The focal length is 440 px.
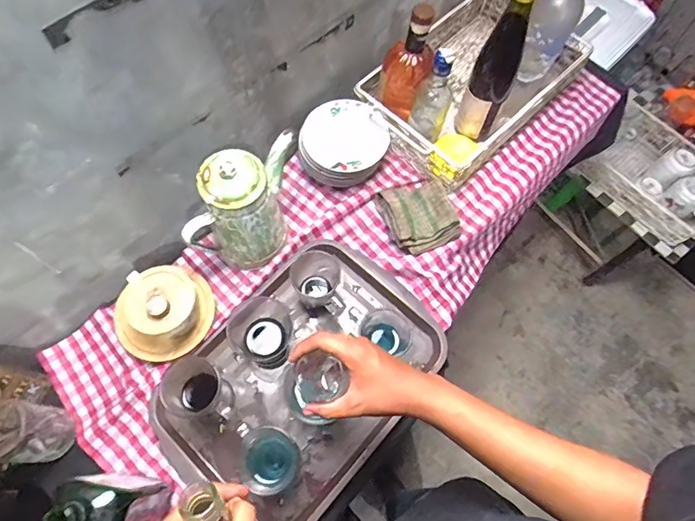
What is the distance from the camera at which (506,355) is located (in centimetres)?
149.8

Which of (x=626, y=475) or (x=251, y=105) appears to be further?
(x=251, y=105)

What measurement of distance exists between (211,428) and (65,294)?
301mm

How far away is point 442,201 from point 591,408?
1.095 m

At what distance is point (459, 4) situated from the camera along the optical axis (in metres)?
0.898

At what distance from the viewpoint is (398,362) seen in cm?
47.7

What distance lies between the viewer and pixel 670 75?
55.46 inches

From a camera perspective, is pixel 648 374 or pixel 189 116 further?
pixel 648 374

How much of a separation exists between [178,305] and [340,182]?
1.169 feet

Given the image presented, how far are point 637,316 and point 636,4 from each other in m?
1.011

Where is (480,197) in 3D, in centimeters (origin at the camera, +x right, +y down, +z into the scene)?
(24.0, -11.5, 80.4)

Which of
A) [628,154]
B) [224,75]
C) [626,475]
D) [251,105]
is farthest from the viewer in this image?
[628,154]

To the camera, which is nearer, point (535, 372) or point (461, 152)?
point (461, 152)

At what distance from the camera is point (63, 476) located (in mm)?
635

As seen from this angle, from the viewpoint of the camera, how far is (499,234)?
85.5 cm

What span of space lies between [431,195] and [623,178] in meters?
0.732

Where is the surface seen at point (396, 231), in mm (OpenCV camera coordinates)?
(83, -49, 746)

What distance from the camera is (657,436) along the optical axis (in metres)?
1.409

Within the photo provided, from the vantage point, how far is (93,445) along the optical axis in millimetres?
631

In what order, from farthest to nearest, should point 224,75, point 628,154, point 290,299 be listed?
point 628,154 > point 290,299 > point 224,75

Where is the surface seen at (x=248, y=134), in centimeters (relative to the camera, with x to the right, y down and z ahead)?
(-16.5, -21.0, 72.0)

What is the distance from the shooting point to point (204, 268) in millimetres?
761

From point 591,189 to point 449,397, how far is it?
1104mm
